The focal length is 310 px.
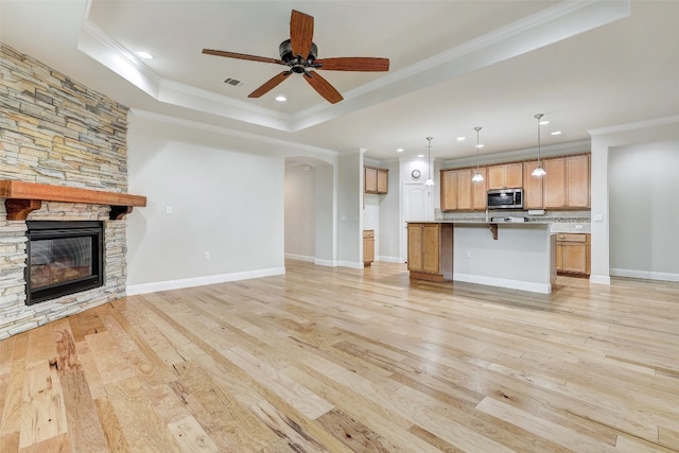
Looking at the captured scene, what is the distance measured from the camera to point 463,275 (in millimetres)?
5562

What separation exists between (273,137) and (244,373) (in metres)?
4.69

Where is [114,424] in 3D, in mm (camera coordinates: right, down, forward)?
(-1202, 1058, 1678)

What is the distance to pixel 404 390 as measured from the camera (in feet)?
6.59

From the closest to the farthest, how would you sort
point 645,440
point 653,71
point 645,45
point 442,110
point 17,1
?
point 645,440 < point 17,1 < point 645,45 < point 653,71 < point 442,110

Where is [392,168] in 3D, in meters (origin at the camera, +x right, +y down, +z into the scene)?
(1.40, -1.56, 8.41)

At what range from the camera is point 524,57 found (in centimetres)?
308

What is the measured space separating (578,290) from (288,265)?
5639 millimetres

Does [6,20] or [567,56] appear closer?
[6,20]

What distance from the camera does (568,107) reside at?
447 centimetres

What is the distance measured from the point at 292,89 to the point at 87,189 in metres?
2.80

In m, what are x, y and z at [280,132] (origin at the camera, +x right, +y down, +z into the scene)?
(-1.06, -1.70, 5.66)

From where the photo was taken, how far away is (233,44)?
11.0ft

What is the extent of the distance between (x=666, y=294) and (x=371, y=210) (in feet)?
18.8

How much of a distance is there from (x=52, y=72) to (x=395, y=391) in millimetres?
4577

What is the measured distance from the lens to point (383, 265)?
7.69 metres

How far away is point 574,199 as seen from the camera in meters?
6.31

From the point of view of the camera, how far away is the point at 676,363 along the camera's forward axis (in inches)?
95.0

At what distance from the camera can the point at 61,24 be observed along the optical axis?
2.62 m

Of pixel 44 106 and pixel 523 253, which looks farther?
pixel 523 253

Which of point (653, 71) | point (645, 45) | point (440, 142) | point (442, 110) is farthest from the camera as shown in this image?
point (440, 142)

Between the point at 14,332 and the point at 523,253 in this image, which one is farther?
the point at 523,253

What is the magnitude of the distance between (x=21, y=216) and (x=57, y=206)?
0.52 metres
